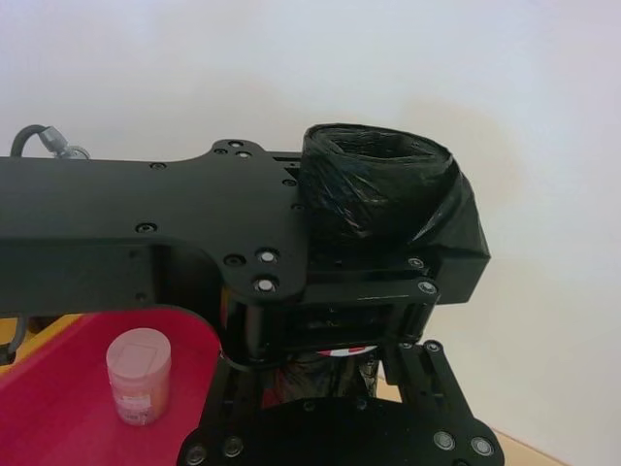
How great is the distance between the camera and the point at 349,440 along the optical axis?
0.328 ft

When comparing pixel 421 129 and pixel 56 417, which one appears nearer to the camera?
pixel 421 129

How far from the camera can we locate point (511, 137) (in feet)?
0.726

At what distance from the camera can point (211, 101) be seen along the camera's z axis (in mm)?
289

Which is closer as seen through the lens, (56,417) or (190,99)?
(190,99)

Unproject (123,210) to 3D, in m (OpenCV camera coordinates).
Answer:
(-0.048, -0.006, 0.096)

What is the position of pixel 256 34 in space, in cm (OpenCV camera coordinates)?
(-3.7, -13.1, 25.0)

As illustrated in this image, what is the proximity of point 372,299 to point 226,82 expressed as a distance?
0.231 meters

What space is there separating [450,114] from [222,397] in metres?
0.198

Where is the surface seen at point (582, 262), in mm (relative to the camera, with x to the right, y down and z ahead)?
(172, 19, 240)

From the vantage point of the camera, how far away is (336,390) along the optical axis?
5.55 inches

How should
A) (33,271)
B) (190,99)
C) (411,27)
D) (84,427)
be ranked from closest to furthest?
(33,271) → (411,27) → (190,99) → (84,427)

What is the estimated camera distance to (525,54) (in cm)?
19.8

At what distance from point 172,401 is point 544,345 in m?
0.327

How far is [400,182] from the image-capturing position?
0.111 m

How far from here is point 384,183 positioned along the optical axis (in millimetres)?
108

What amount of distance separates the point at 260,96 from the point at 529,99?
17.1cm

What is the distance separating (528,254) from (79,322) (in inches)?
14.42

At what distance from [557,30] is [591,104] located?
0.042m

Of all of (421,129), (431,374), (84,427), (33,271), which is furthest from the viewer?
(84,427)

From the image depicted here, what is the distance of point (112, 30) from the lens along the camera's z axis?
291 mm

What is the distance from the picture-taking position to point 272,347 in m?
0.093
